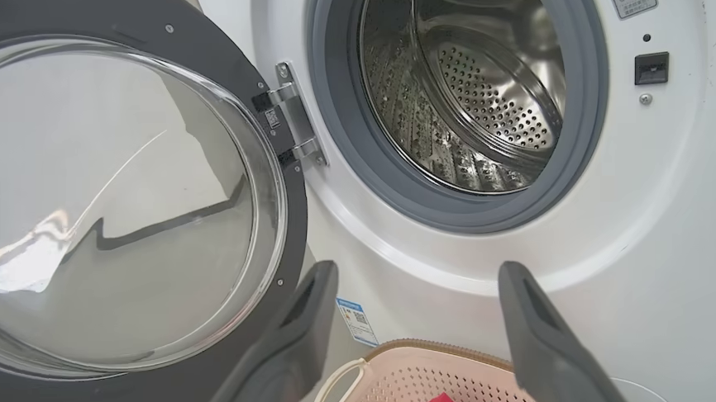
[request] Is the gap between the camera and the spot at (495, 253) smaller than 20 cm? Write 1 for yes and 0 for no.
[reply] 0
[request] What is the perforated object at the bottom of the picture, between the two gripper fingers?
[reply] It is a pale pink basket with small holes in its sides.
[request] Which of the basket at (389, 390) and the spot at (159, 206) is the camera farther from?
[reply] I think the basket at (389, 390).
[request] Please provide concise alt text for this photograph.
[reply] A two-fingered gripper is positioned before a white front-loading appliance with its round door open.
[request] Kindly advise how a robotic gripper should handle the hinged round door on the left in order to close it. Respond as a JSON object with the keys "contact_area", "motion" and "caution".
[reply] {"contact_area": "the outer rim, on the side away from the hinge", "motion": "push gently so that the door swings about its hinge towards the opening", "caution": "ensure that nothing is caught in the opening and avoid striking the transparent part"}
